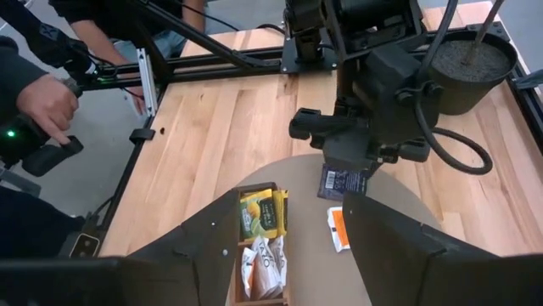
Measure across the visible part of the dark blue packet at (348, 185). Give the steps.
True size ≈ 7.2 cm
Endpoints: (321, 181), (365, 188)
Size in pixels = √((365 − 321)² + (188 − 181)²) = 45 px
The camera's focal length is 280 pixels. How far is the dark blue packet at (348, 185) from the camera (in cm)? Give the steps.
Depth = focal length × true size / size in pixels = 280 × 7.2 / 45 = 44.8 cm
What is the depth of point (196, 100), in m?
0.650
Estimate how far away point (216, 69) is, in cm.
67.6
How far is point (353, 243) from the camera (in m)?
0.096
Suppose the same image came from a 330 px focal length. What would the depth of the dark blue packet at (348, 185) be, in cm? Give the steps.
Depth = focal length × true size / size in pixels = 330 × 7.2 / 45 = 52.8 cm
